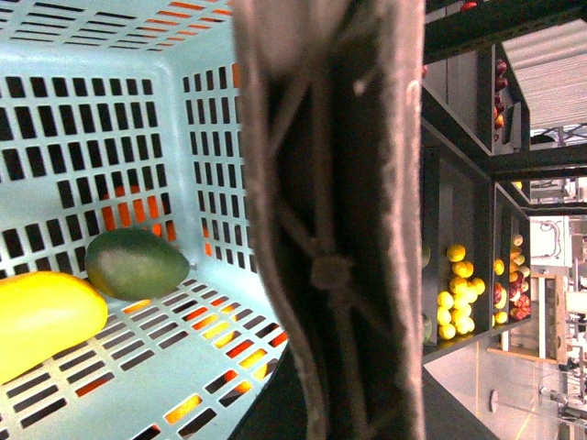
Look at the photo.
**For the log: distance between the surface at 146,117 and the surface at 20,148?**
94 mm

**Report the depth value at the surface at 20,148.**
238 mm

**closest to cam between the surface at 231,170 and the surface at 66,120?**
The surface at 66,120

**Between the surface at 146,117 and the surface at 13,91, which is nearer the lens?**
The surface at 13,91

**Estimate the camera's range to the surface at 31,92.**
246 mm

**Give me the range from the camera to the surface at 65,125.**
259 mm

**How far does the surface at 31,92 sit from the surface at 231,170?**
149 mm

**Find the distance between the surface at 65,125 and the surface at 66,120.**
4 mm

